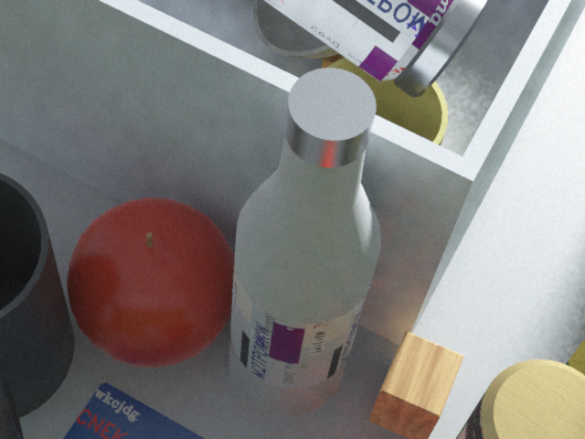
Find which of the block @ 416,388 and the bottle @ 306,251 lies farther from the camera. block
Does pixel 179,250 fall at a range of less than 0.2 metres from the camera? No.
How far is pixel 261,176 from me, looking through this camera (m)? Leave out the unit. 0.516
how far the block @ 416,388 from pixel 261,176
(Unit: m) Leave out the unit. 0.125
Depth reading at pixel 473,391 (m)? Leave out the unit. 0.574
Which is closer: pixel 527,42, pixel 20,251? pixel 527,42
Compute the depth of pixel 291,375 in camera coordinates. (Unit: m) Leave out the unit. 0.512
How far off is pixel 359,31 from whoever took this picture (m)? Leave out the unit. 0.512
